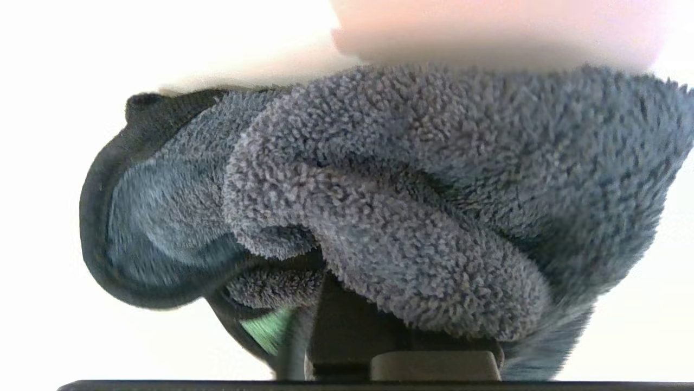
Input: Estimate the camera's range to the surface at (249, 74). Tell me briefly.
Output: Seen from the camera, the surface at (249, 74) lies at a depth of 115 millimeters.
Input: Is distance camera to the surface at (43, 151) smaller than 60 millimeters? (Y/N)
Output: N
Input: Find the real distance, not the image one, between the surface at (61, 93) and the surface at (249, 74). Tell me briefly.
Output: The 3D distance between the surface at (61, 93) and the surface at (249, 74) comes to 73 millimeters.
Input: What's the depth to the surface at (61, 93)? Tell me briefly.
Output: The surface at (61, 93) is at a depth of 126 millimeters.
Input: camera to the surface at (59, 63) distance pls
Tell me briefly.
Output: From where the picture was taken, the surface at (59, 63) is about 121 millimeters away.
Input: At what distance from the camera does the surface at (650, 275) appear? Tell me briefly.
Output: In camera coordinates, the surface at (650, 275) has a depth of 135 millimeters.
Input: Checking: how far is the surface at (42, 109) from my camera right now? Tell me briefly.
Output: Seen from the camera, the surface at (42, 109) lies at a depth of 130 millimeters.
